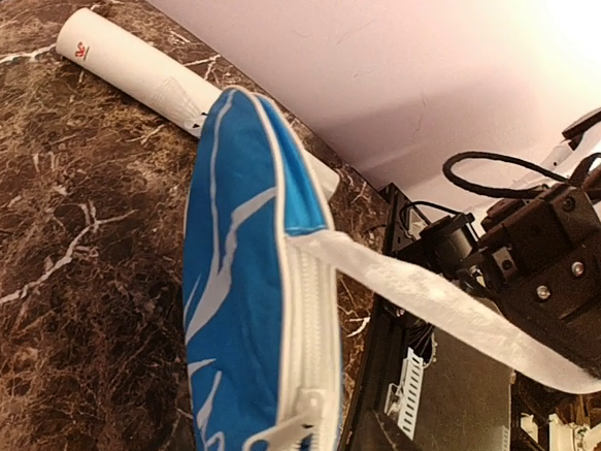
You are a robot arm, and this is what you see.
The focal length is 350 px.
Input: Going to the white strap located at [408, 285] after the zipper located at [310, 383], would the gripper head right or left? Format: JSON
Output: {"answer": "right"}
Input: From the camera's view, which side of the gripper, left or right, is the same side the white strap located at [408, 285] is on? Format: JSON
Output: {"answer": "right"}
